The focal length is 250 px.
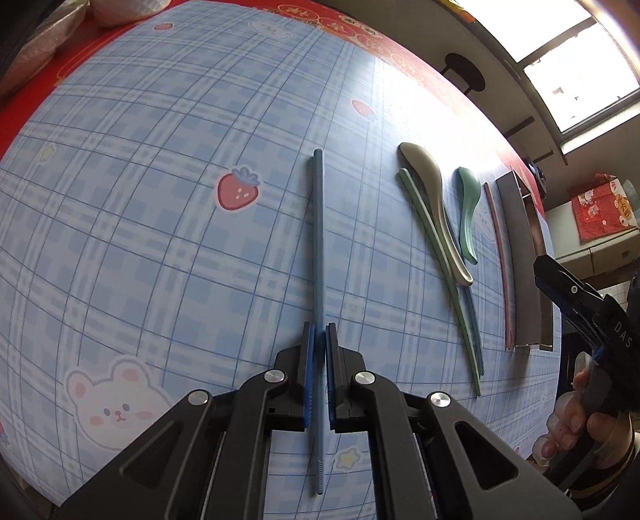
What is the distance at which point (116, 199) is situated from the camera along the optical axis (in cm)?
10.0

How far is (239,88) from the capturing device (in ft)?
0.497

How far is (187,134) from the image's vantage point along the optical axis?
0.415 feet

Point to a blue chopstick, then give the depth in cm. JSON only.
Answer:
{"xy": [318, 240], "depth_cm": 14.4}

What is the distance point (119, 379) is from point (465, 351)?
9.86 inches

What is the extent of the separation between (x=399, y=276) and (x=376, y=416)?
12.3cm

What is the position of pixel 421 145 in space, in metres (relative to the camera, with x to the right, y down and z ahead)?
(0.113, -0.132, 0.230)

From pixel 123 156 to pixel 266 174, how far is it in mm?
97

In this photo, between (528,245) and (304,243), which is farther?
(528,245)

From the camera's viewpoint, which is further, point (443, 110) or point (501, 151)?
point (501, 151)

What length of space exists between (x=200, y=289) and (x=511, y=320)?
1.092ft

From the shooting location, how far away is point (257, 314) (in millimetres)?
122

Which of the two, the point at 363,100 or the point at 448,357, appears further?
the point at 363,100

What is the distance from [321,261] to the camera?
14.1cm

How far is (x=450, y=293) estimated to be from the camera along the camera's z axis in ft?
0.609

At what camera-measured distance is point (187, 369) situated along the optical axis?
0.100 meters

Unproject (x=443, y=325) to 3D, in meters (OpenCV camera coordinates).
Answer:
(0.100, 0.047, 0.175)

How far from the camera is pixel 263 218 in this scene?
135 millimetres
